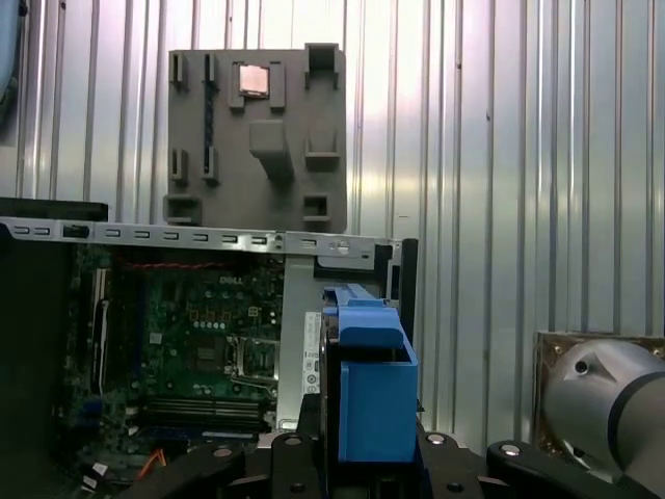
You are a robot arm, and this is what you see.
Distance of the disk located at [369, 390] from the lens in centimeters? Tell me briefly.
About 11.2 centimeters.
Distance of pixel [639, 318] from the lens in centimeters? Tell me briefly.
About 49.3 centimeters.
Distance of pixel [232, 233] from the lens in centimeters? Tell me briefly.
About 31.1 centimeters.
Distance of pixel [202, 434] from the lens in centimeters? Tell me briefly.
About 44.0 centimeters.
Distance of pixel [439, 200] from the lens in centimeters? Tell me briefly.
About 49.7 centimeters.
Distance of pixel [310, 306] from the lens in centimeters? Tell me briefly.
About 32.6 centimeters.
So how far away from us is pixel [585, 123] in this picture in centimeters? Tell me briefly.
Depth: 50.2 centimeters.
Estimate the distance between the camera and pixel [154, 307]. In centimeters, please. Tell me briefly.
46.3 centimeters.
